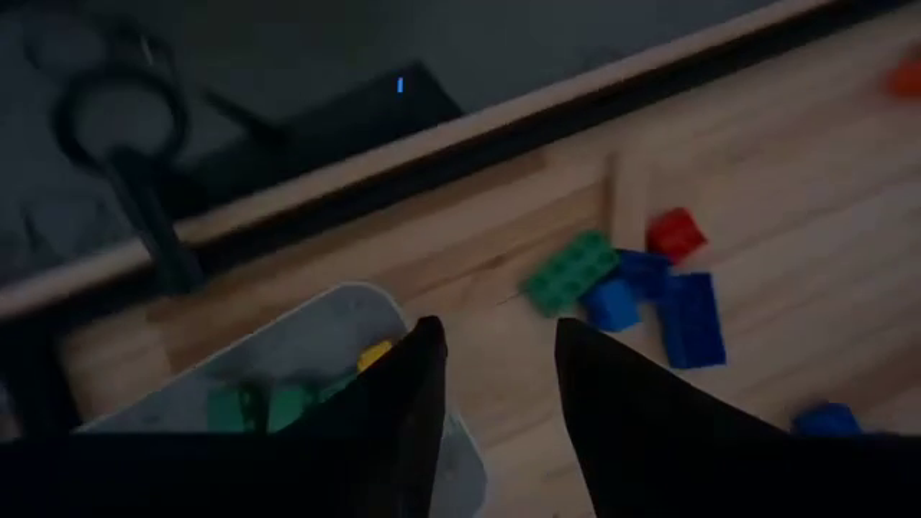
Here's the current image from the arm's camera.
The green brick seen at (570, 272) — real length? -> About 66 mm.
Tell me how far it is between the square blue brick seen at (609, 302) and the green brick seen at (570, 272). -> About 32 mm.
How wide does the hand have to open to take the square blue brick seen at (609, 302)? -> About 32 mm.
How much distance separates the camera from the square blue brick seen at (609, 302)? -> About 302 mm.
the green brick seen at (570, 272) how wide -> About 32 mm.
